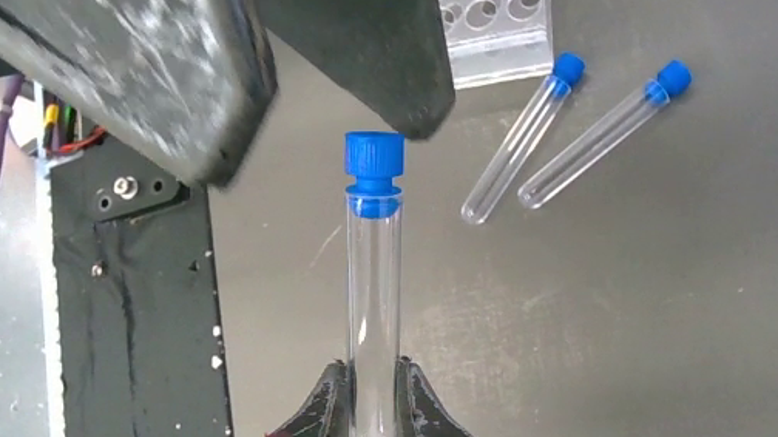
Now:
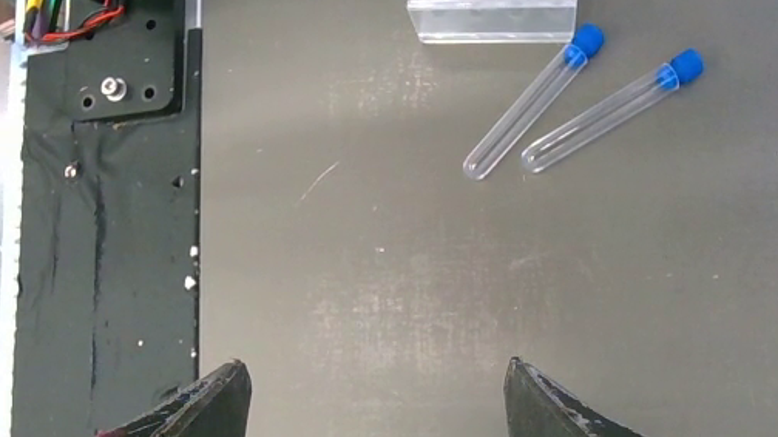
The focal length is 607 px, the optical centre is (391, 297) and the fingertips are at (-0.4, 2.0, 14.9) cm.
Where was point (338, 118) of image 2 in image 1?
[335, 184]
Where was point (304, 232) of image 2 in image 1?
[317, 299]
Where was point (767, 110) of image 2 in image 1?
[768, 109]
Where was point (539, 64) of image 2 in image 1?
[524, 99]
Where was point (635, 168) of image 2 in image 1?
[637, 189]
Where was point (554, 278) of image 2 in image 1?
[570, 314]
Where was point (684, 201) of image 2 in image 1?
[694, 216]
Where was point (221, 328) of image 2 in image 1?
[249, 403]
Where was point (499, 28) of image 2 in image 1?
[480, 70]
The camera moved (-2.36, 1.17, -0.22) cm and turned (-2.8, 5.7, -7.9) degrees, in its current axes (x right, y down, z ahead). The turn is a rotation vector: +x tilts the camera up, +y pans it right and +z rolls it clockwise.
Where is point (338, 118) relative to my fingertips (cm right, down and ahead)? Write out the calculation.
Match in image 1: (335, 184)
Lens distortion: small
Corrected for the turn = (335, 184) rotated by (2.8, -5.7, 7.9) degrees = (291, 140)
Shift in x = 291 - 338 = -47 px
Pixels from centre = 291 - 391 = -100 px
Depth = (focal length * move right - pixels from centre * move ahead) / shift = (607 * (-2.36) - (-100) * (-0.22)) / (-47) = (-1432.52 - 22) / (-47) = -1454.52 / (-47) = 30.9 cm
Right of the camera = (x - centre x) * depth / focal length = (338 - 391) * 30.9 / 607 = -2.7 cm
Down from the camera = (y - centre y) * depth / focal length = (118 - 297) * 30.9 / 607 = -9.1 cm
Offset = (right, down, depth) - fingertips = (-2.7, -9.1, 30.9) - (-0.4, 2.0, 14.9) = (-2.3, -11.1, 16.0) cm
Between the fingers? no
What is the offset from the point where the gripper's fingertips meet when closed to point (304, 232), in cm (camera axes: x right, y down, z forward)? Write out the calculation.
Match in image 1: (317, 299)
Lens distortion: small
Corrected for the turn = (317, 299) rotated by (2.8, -5.7, 7.9) degrees = (257, 255)
Shift in x = 257 - 304 = -47 px
Pixels from centre = 257 - 391 = -134 px
Depth = (focal length * move right - pixels from centre * move ahead) / shift = (607 * (-2.36) - (-134) * (-0.22)) / (-47) = (-1432.52 - 29.48) / (-47) = -1462 / (-47) = 31.1 cm
Right of the camera = (x - centre x) * depth / focal length = (304 - 391) * 31.1 / 607 = -4.5 cm
Down from the camera = (y - centre y) * depth / focal length = (232 - 297) * 31.1 / 607 = -3.3 cm
Offset = (right, down, depth) - fingertips = (-4.5, -3.3, 31.1) - (-0.4, 2.0, 14.9) = (-4.1, -5.3, 16.2) cm
Between the fingers? no
